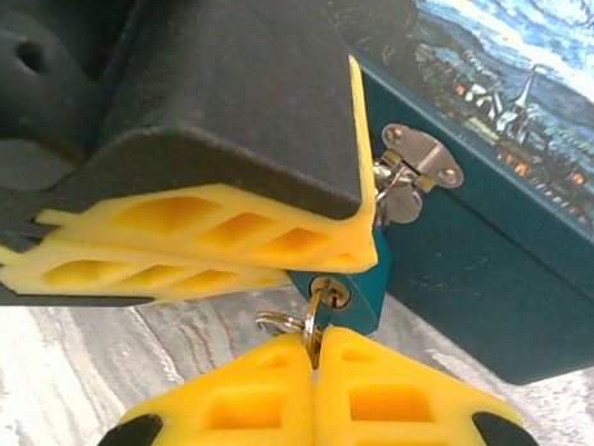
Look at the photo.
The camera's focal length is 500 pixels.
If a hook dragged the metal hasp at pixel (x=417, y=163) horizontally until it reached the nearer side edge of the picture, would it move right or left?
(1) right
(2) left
1
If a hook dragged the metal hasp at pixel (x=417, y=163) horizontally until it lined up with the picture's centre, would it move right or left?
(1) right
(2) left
2
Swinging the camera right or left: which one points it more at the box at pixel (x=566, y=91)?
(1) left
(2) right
2
